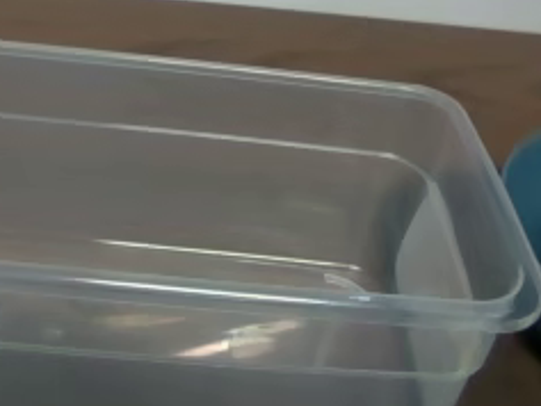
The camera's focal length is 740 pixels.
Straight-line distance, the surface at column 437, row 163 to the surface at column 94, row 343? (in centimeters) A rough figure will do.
approximately 16 centimeters
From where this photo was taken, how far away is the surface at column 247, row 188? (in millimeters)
approximately 333 millimeters
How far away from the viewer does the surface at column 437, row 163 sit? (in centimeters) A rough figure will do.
approximately 30 centimeters
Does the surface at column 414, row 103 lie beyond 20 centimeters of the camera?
yes
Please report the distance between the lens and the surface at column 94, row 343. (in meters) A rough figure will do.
approximately 0.22 meters
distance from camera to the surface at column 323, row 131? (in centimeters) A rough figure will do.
approximately 32 centimeters
